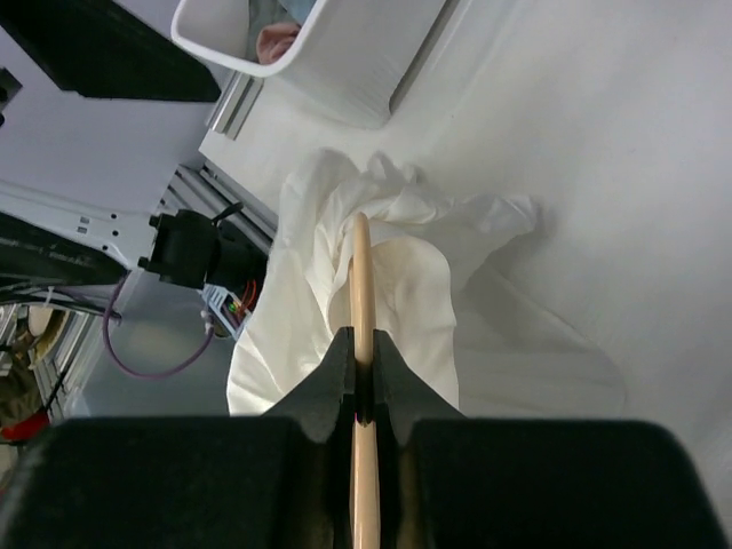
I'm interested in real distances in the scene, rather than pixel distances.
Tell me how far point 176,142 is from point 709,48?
2.451ft

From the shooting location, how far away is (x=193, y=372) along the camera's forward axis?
64.9 centimetres

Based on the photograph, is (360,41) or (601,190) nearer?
(601,190)

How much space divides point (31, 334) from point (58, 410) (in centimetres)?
22.6

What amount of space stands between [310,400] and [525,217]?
0.346 meters

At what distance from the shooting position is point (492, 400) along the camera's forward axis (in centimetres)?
38.5

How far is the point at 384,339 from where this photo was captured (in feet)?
0.423

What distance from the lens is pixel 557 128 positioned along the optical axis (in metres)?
0.407

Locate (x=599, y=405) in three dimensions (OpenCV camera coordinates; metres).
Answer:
(0.176, 0.097, 0.342)

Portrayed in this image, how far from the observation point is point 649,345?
331 mm

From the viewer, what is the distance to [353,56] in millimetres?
451

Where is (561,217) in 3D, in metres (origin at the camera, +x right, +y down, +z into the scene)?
(0.166, -0.054, 0.389)

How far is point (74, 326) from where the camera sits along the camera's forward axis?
36.47 inches

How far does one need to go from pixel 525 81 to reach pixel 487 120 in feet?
0.162

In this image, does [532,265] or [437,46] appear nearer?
[532,265]

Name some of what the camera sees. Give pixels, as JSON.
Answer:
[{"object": "skirt", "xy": [292, 320]}]

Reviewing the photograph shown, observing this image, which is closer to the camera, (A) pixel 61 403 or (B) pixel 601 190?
(B) pixel 601 190

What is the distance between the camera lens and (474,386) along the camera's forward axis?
1.298 ft
